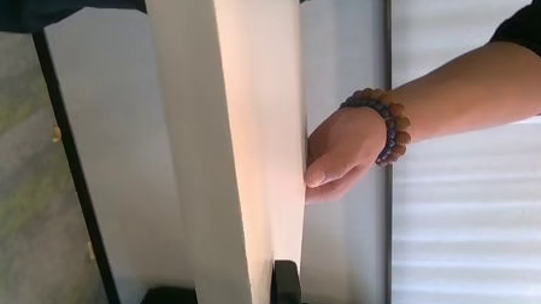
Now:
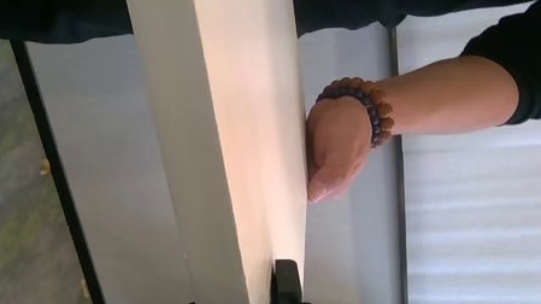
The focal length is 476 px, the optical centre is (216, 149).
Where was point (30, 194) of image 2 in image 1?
[43, 159]
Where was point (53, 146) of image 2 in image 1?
[64, 115]
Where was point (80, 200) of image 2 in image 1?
[88, 167]
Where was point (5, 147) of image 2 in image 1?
[21, 114]
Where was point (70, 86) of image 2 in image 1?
[82, 58]
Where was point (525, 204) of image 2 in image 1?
[501, 177]
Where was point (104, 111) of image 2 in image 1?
[113, 83]
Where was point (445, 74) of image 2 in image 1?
moved
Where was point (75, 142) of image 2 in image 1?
[85, 112]
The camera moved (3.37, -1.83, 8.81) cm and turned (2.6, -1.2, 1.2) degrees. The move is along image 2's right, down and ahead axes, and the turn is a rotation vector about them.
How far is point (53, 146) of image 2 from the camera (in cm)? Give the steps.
Match in image 1: (64, 115)
Lens distortion: small
Corrected for the turn = (64, 115) rotated by (-2.6, 1.2, -1.2) degrees = (75, 140)
Shift in x = 75 - 53 = 22 px
Pixels from centre = 75 - 216 = -141 px
Depth = (focal length * move right - pixels from centre * move ahead) / shift = (476 * 3.37 - (-141) * 8.81) / 22 = (1604.12 - (-1242.21)) / 22 = 2846.33 / 22 = 129.4 cm
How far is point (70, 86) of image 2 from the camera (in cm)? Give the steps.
Match in image 1: (82, 58)
Lens distortion: small
Corrected for the turn = (82, 58) rotated by (-2.6, 1.2, -1.2) degrees = (92, 83)
Shift in x = 92 - 70 = 22 px
Pixels from centre = 92 - 216 = -124 px
Depth = (focal length * move right - pixels from centre * move ahead) / shift = (476 * 3.37 - (-124) * 8.81) / 22 = (1604.12 - (-1092.44)) / 22 = 2696.56 / 22 = 122.6 cm
